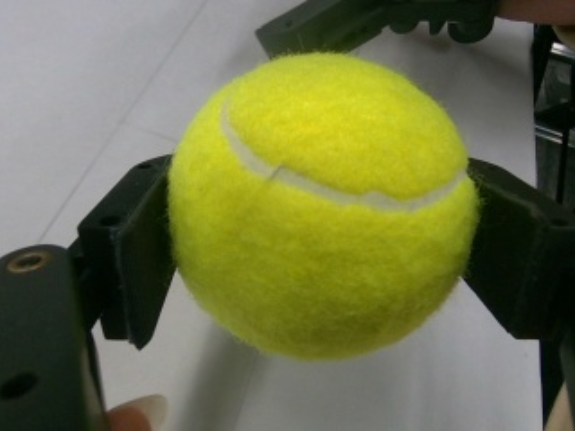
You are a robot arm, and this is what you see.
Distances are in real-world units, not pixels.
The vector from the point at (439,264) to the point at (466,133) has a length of 0.159m.
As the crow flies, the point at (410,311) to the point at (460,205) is 0.024m.
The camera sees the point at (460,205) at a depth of 0.080m.
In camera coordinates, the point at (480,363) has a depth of 0.152m.
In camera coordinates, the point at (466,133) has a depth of 0.210m.
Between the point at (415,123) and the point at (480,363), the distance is 0.119m.
